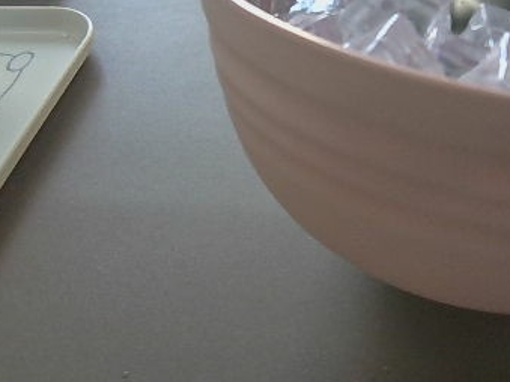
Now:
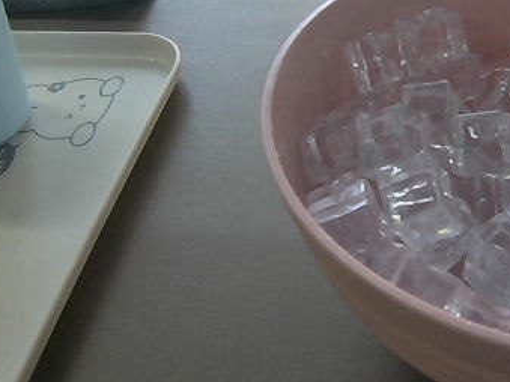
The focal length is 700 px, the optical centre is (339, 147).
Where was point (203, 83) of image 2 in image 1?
[118, 57]
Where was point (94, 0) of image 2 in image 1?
out of view
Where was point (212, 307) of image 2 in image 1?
[106, 278]
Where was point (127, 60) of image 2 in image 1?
[39, 35]
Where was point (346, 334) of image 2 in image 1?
[245, 301]
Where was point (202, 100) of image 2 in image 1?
[114, 73]
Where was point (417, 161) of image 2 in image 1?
moved
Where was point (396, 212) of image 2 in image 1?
moved
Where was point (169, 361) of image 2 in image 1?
[54, 333]
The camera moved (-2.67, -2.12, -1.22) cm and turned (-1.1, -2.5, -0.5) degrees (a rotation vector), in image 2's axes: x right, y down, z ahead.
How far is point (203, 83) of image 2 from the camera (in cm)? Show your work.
In image 1: (118, 57)
Lens distortion: small
With the camera's turn undone = (118, 57) rotated by (1.1, 2.5, 0.5) degrees = (151, 43)
Shift in x = 151 - 203 = -52 px
Pixels from centre = 151 - 339 = -188 px
Depth = (focal length · move right - pixels from centre · move ahead) / shift = (700 · (-2.67) - (-188) · (-1.22)) / (-52) = (-1869 - 229.36) / (-52) = -2098.36 / (-52) = 40.4 cm
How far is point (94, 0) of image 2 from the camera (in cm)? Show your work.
In image 1: out of view, so can't triangulate
Depth by eye ≈ 47.2 cm
